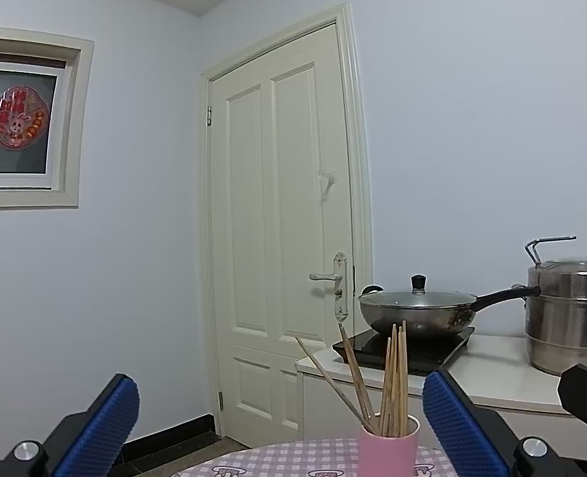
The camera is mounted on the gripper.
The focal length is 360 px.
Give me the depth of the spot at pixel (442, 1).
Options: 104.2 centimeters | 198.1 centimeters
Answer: 104.2 centimeters
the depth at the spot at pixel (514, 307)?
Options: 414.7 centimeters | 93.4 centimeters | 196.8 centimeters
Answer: 93.4 centimeters
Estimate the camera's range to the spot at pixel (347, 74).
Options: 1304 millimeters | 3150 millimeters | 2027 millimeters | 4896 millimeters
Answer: 1304 millimeters
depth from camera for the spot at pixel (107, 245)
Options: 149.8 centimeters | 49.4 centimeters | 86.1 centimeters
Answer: 149.8 centimeters
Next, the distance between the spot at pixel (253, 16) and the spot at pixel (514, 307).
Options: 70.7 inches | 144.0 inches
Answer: 70.7 inches
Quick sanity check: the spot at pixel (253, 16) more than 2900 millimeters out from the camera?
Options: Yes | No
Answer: No
